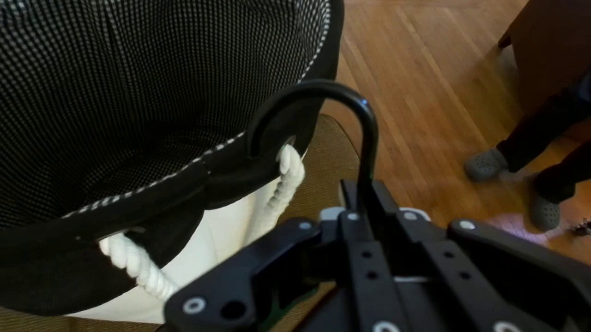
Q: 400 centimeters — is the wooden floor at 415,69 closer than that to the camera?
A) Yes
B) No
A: A)
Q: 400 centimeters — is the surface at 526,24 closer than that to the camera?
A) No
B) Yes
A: B)
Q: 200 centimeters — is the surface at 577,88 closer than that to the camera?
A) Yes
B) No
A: A)
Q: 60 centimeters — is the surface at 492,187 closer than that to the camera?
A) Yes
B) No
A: B)
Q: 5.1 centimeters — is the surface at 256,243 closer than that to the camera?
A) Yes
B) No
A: B)
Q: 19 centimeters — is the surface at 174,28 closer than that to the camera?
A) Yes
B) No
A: B)
